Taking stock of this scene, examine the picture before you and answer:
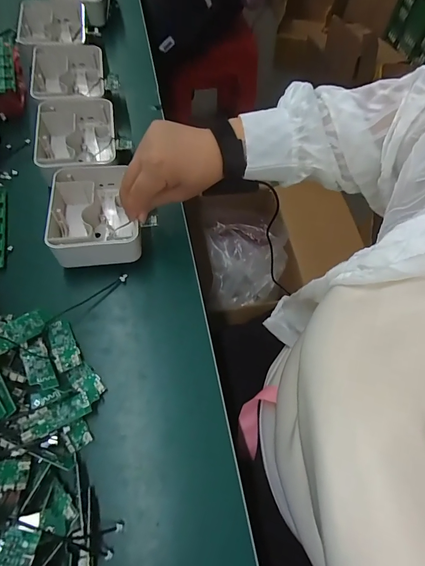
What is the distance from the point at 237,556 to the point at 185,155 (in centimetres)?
38.1

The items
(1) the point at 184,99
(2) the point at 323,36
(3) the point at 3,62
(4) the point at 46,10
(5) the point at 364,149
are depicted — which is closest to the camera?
(5) the point at 364,149

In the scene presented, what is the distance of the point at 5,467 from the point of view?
0.948 ft

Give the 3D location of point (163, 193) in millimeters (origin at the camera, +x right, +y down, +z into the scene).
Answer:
(-52, -96, 357)

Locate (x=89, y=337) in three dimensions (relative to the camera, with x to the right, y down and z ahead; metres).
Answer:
(-0.137, 0.060, 0.371)

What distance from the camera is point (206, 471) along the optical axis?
0.33 metres

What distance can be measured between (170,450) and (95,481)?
7.4cm

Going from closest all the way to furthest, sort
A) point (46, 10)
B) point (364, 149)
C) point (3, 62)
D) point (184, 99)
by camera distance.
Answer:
1. point (364, 149)
2. point (3, 62)
3. point (46, 10)
4. point (184, 99)

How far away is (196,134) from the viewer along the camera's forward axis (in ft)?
1.17

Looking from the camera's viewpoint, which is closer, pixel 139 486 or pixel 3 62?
pixel 139 486

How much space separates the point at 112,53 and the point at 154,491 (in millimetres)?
673

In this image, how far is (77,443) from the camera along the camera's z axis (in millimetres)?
320

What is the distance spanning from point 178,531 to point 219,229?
0.76 meters

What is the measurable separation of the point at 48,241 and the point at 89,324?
101mm

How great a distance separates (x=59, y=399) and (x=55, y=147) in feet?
1.19

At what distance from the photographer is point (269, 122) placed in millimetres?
345

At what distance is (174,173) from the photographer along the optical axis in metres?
0.34

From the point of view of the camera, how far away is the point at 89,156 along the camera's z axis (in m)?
0.47

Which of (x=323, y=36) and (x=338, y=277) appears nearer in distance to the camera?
(x=338, y=277)

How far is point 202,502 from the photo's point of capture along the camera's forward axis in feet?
1.03

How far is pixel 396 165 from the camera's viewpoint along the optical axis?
0.34 meters

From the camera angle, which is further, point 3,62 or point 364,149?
point 3,62

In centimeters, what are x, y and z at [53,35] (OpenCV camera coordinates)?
(-25.6, -39.8, 54.2)
